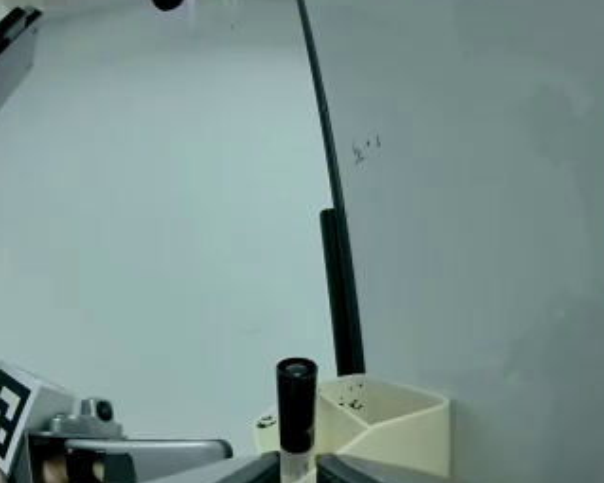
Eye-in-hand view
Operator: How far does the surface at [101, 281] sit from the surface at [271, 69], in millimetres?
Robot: approx 1564 millimetres
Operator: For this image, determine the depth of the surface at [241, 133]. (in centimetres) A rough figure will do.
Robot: Estimated at 156 centimetres.
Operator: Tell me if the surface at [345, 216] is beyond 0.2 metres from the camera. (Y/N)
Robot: Y
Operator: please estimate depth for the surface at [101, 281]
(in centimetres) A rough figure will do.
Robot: The depth is 118 centimetres.
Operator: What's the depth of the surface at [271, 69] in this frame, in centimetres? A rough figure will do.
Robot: 174 centimetres from the camera.
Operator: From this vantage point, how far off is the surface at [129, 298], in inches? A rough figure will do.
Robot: Depth: 47 inches.
